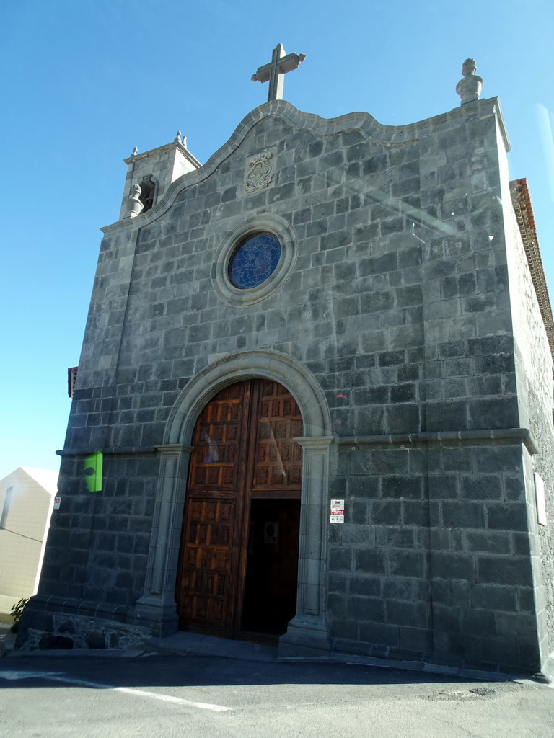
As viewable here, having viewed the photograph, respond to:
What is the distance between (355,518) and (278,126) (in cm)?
732

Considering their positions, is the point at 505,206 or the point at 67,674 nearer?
the point at 67,674

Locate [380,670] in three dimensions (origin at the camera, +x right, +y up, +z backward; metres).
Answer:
(1.19, -3.47, -6.38)

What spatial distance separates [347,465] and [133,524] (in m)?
4.08

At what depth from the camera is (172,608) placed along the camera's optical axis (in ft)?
28.9

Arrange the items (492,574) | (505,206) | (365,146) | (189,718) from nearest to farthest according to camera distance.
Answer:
(189,718)
(492,574)
(505,206)
(365,146)

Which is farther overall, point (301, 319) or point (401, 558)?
point (301, 319)

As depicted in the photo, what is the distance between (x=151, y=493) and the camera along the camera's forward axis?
9.52 metres

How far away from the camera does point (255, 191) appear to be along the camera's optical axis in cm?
1030

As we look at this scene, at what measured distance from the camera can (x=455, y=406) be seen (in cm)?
713

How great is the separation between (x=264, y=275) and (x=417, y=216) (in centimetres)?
283

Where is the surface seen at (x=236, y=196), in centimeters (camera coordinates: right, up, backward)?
(-76, 327, -1053)

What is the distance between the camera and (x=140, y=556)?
923cm

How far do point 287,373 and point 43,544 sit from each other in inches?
497

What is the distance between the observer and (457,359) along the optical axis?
7301 millimetres

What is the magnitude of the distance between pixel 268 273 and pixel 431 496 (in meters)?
4.78

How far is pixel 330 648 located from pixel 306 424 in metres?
2.99

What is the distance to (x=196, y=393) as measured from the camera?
31.6 ft

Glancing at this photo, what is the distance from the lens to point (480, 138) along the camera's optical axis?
8102 mm

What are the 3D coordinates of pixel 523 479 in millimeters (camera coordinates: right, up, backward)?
(2871, -1291, -6480)

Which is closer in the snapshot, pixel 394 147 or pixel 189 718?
pixel 189 718

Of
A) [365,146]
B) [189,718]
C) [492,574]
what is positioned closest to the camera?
[189,718]

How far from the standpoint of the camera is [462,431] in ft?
22.7
